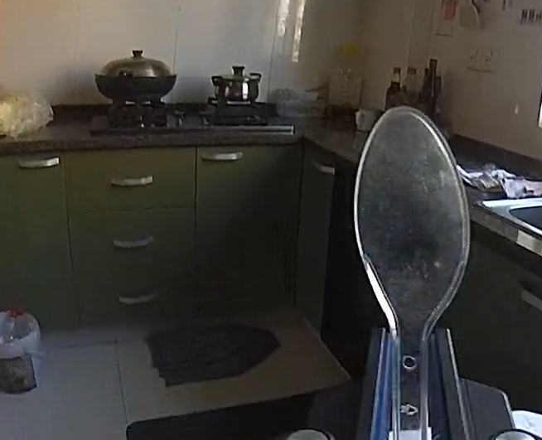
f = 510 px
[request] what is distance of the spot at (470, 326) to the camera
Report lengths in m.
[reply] 1.019 metres
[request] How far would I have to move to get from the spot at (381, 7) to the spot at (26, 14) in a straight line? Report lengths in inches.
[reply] 63.4 inches
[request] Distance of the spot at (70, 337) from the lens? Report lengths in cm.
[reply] 183.2 centimetres
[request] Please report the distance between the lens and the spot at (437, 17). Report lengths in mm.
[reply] 1890 millimetres
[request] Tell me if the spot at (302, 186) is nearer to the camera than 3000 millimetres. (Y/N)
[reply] Y
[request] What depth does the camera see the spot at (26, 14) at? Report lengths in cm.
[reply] 187.9 centimetres
